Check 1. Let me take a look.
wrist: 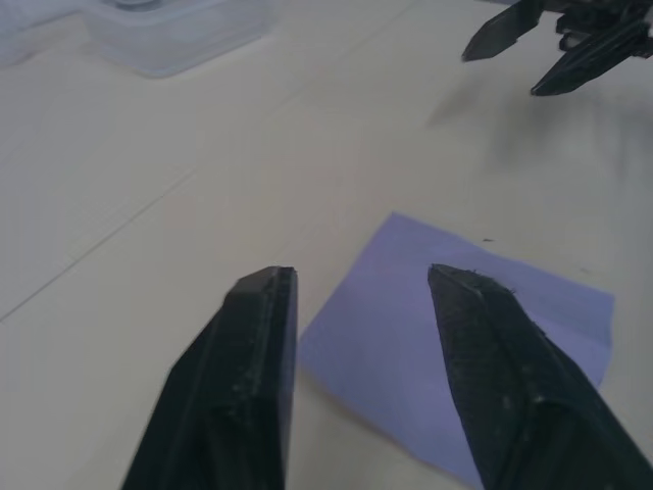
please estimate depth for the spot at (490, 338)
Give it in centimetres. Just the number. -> 6.6
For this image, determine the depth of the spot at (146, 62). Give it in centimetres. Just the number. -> 39.8
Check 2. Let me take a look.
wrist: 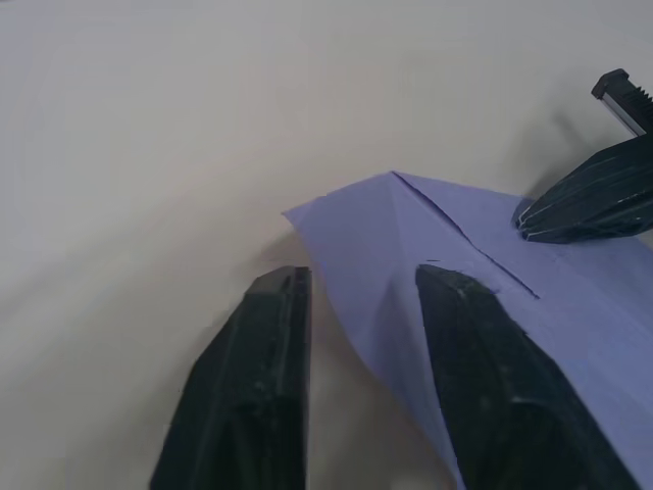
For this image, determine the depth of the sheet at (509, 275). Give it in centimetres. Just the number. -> 13.7
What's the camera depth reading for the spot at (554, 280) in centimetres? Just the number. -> 14.3
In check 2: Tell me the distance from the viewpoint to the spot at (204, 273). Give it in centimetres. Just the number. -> 11.1
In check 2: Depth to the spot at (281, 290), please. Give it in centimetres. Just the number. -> 7.5
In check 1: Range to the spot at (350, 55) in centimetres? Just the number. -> 45.9
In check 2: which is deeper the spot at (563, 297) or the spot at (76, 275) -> spot at (563, 297)
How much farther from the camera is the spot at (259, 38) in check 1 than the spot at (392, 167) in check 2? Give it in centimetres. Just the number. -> 34.4
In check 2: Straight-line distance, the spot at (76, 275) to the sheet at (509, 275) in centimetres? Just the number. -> 13.2
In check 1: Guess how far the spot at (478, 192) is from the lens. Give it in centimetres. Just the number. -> 29.1
